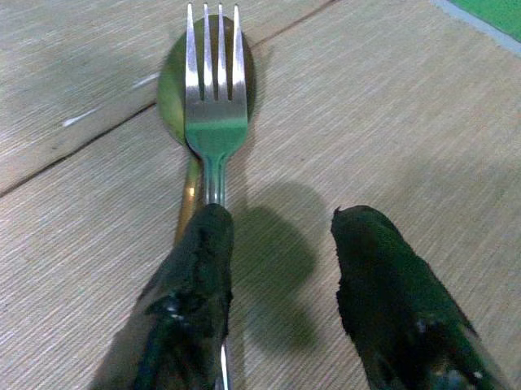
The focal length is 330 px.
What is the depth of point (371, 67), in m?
0.159
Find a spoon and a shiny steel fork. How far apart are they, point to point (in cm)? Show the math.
Spoon: at (171, 84), depth ≈ 13.2 cm
Shiny steel fork: at (216, 119), depth ≈ 12.6 cm
Gap in the image plane ≈ 2.5 cm
Depth gap = 13.2 - 12.6 = 0.6 cm
Total distance = √(gap in the image plane² + depth gap²) = √(2.5² + 0.6²) = 2.6 cm
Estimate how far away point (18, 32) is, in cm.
14.8
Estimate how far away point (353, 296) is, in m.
0.082
